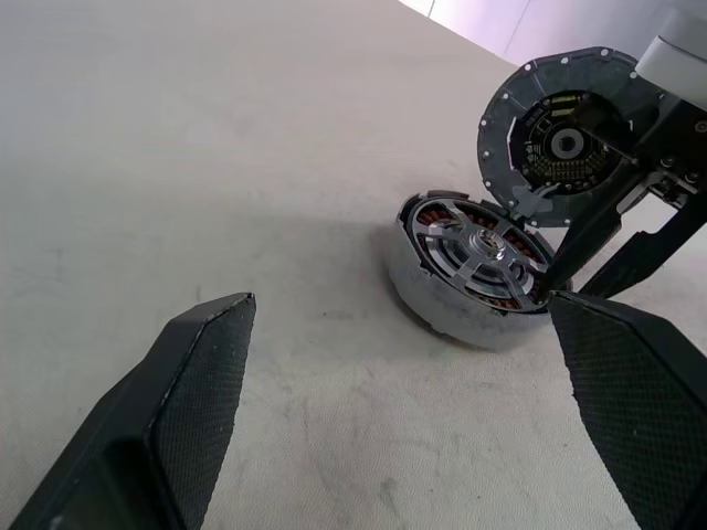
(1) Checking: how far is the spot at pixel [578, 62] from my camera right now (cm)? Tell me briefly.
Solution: The spot at pixel [578, 62] sits about 19.5 centimeters away.
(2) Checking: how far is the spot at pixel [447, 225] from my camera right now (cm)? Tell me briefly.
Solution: The spot at pixel [447, 225] sits about 24.0 centimeters away.
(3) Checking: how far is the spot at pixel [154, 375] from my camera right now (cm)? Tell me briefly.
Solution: The spot at pixel [154, 375] sits about 6.3 centimeters away.
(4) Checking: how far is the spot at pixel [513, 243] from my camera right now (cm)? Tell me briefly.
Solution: The spot at pixel [513, 243] sits about 25.1 centimeters away.
